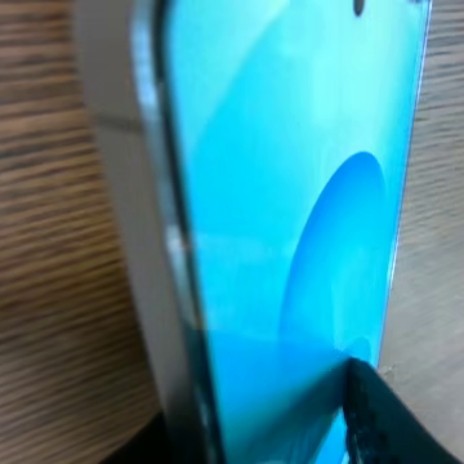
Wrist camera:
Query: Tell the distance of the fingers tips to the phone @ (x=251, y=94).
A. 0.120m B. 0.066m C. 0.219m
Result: B
